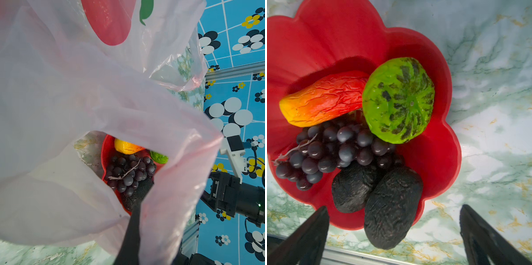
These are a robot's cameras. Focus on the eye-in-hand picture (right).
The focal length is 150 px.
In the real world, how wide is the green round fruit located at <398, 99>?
about 2.4 inches

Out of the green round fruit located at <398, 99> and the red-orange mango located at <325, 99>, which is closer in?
the green round fruit

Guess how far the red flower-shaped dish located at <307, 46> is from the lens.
about 6.2 inches

